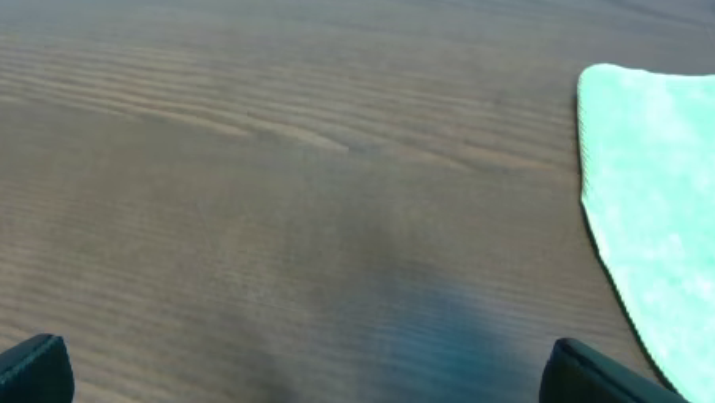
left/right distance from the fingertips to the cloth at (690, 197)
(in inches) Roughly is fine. Right by 9 inches
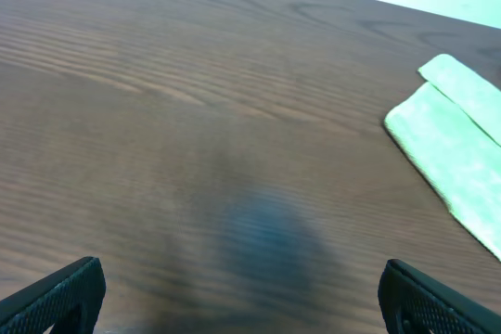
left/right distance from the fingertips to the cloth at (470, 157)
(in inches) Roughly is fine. Right by 10 inches
